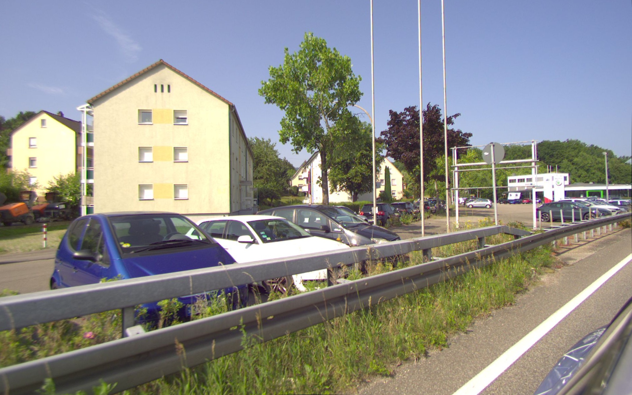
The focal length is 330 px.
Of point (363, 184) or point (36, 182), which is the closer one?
point (363, 184)

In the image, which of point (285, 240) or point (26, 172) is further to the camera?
point (26, 172)

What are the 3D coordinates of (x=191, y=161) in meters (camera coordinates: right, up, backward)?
(-8.67, 2.21, -23.57)

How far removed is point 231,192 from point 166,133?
20.0 ft

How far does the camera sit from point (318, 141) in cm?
1196

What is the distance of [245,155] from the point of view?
3947 cm

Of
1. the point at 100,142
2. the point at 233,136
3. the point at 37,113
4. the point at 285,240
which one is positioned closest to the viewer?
the point at 285,240

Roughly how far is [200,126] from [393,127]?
1582cm

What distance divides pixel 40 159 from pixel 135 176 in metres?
37.1

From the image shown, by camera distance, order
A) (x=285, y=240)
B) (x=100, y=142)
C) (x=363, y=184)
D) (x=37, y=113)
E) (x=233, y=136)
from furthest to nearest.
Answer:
(x=37, y=113) > (x=363, y=184) > (x=233, y=136) > (x=100, y=142) > (x=285, y=240)

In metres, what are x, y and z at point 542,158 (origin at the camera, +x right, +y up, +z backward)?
(11.21, 1.66, -15.89)

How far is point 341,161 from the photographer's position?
48.2m

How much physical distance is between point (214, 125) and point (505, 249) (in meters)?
21.5

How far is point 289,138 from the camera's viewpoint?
11.8 metres

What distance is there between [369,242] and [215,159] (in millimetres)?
18846

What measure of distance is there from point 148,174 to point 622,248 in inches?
981

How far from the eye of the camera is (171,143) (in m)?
23.4

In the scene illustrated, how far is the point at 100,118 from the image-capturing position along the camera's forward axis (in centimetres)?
2288

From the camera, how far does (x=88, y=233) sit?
4.71 m

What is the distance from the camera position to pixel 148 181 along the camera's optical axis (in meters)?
23.2

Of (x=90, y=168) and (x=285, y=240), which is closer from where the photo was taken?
(x=285, y=240)

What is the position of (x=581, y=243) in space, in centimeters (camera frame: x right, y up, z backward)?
(894, -157, -1084)

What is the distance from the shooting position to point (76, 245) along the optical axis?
191 inches
